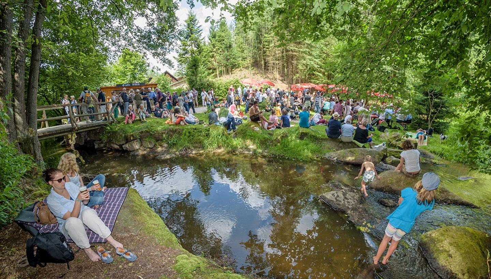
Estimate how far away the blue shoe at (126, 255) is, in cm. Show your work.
Edges: (116, 248), (136, 260)
Real span parallel to the image plane ~ 34.1 cm
Span in pixels = sqrt((136 - 116)**2 + (260 - 248)**2) = 23 px
Focal length ~ 230 px
Depth = focal length * real span / span in pixels = 230 * 34.1 / 23 = 341.0 cm
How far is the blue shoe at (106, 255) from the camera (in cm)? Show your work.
Edges: (97, 247), (110, 263)
Real span parallel to the image plane ~ 29.8 cm
Span in pixels = sqrt((110 - 97)**2 + (263 - 247)**2) = 21 px
Depth = focal length * real span / span in pixels = 230 * 29.8 / 21 = 326.4 cm
